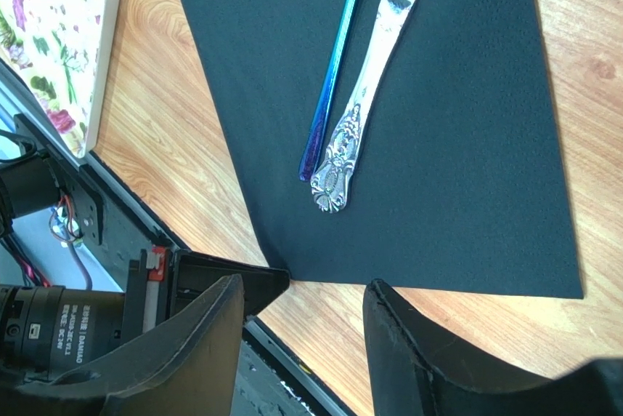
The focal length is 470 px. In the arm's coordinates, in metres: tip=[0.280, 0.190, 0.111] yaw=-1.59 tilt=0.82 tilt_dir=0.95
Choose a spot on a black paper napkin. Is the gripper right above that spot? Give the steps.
Black paper napkin: pixel (455, 224)
Where the gripper would land: (445, 196)
Offset right in the picture ≈ 0.007 m
Offset up in the picture ≈ -0.013 m
Picture right, in the arm's axes = (cos(yaw), sin(yaw)) = (cos(-1.59), sin(-1.59)) = (-0.019, -1.000)
Picture up, in the arm's axes = (-sin(yaw), cos(yaw)) = (1.000, -0.019)
Move = offset right × picture right + offset up × picture up = 0.007 × (-0.019, -1.000) + (-0.013) × (1.000, -0.019) = (-0.013, -0.007) m
Goal = tip + move = (0.280, 0.190) + (-0.013, -0.007) = (0.267, 0.183) m
Distance to move = √((-0.013)² + (-0.007)²) = 0.015 m
Lined up (within 0.02 m)? 0.015 < 0.02, so yes
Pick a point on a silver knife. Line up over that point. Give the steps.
Silver knife: pixel (332, 175)
Where the gripper would land: (445, 196)
Offset right in the picture ≈ -0.065 m
Offset up in the picture ≈ -0.004 m
Picture right, in the arm's axes = (cos(yaw), sin(yaw)) = (cos(-1.59), sin(-1.59)) = (-0.019, -1.000)
Picture up, in the arm's axes = (-sin(yaw), cos(yaw)) = (1.000, -0.019)
Move = offset right × picture right + offset up × picture up = -0.065 × (-0.019, -1.000) + (-0.004) × (1.000, -0.019) = (-0.003, 0.065) m
Goal = tip + move = (0.280, 0.190) + (-0.003, 0.065) = (0.277, 0.255) m
Distance to move = √((-0.003)² + 0.065²) = 0.065 m
Lined up before moving (within 0.02 m)? 0.065 ≥ 0.02, so no
